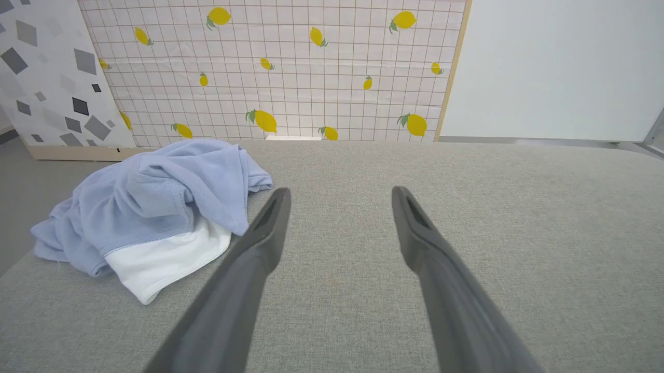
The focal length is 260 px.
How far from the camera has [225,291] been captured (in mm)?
62

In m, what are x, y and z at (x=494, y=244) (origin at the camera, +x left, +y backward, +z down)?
(-0.176, -0.269, 0.074)

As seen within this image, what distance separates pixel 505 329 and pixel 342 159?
377 mm

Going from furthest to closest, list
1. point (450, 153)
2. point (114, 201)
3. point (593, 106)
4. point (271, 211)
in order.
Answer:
point (593, 106), point (450, 153), point (114, 201), point (271, 211)

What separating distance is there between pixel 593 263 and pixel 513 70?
1.07 m

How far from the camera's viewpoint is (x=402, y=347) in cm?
19.3

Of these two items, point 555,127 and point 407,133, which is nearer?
point 407,133

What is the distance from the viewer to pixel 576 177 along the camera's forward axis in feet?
1.27

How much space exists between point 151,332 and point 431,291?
238mm

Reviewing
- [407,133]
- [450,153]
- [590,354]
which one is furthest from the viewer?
[407,133]

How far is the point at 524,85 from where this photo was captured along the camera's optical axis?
3.512ft

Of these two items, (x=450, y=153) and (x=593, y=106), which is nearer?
(x=450, y=153)

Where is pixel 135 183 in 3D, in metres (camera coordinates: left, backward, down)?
(0.172, -0.215, 0.006)

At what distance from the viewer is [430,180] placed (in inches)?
14.45

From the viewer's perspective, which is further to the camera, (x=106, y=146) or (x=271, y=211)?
(x=106, y=146)

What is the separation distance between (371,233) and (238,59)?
0.84 meters

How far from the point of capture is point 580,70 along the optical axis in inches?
40.48

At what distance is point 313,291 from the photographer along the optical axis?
22.6 centimetres

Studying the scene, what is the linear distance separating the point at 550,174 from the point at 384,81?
0.64 meters

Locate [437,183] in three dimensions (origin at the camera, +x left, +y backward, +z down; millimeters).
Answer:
(-150, -360, 10)

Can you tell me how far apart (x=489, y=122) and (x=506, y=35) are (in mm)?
367

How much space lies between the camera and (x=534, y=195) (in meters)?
0.34

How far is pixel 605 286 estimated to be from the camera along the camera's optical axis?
0.23 metres
